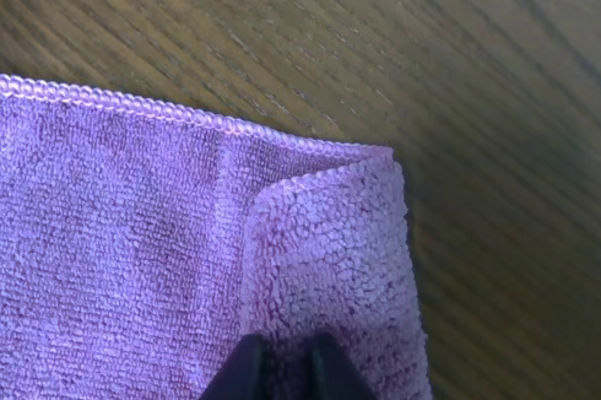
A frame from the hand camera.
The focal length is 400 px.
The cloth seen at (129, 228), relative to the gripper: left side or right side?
Left.
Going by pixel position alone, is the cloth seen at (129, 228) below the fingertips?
No.
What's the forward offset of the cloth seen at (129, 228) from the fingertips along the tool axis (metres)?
~0.030 m.
